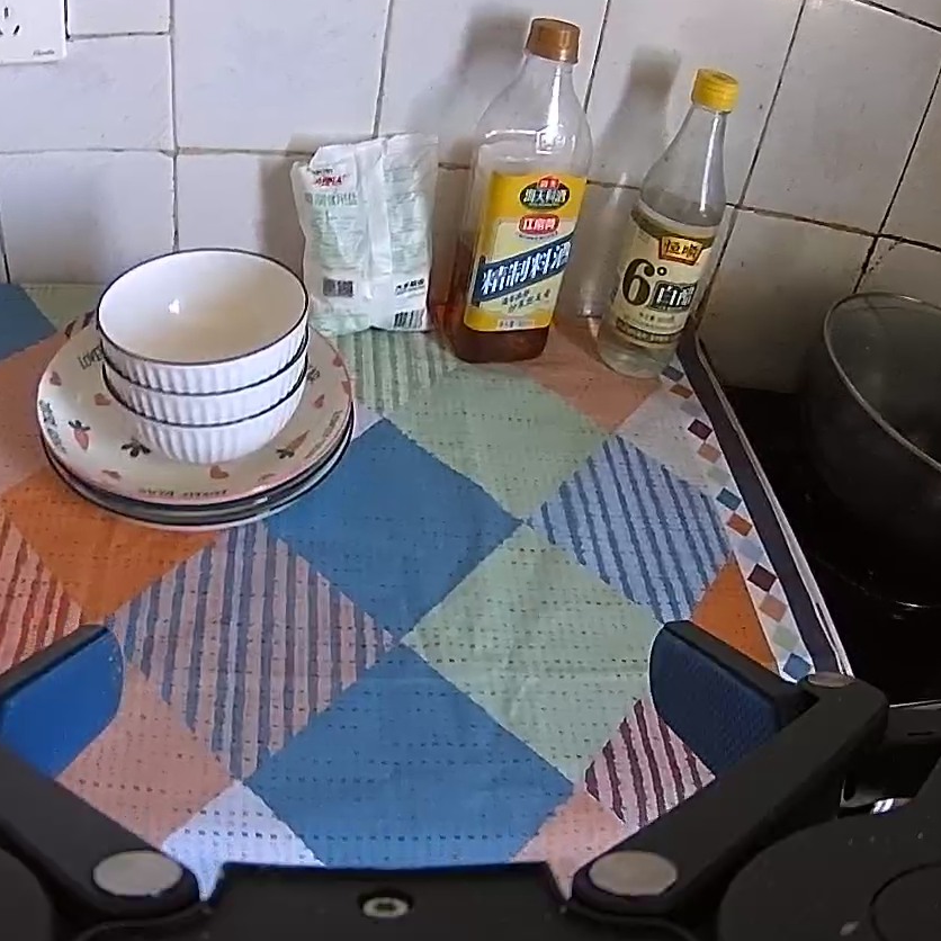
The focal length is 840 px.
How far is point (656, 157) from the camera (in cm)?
60.2
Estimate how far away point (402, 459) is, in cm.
55.8
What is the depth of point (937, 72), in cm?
53.2
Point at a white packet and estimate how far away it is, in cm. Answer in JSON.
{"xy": [368, 194], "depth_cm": 59.1}
